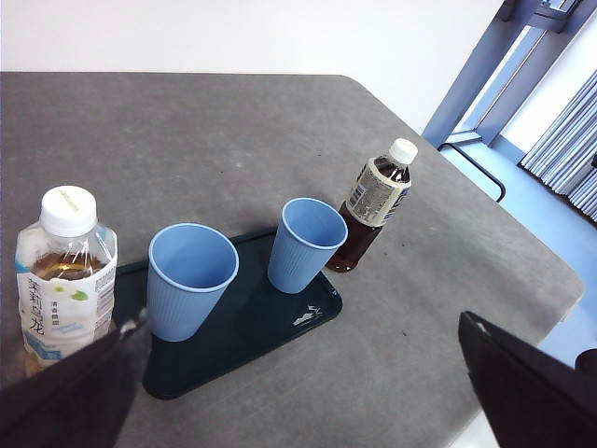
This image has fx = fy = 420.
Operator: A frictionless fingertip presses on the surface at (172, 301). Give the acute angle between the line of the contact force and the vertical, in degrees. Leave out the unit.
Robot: 84
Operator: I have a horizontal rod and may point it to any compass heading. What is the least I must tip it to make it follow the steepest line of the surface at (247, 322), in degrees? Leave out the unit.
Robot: 1
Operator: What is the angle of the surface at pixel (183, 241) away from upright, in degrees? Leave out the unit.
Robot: 10
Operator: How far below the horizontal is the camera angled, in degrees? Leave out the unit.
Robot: 40
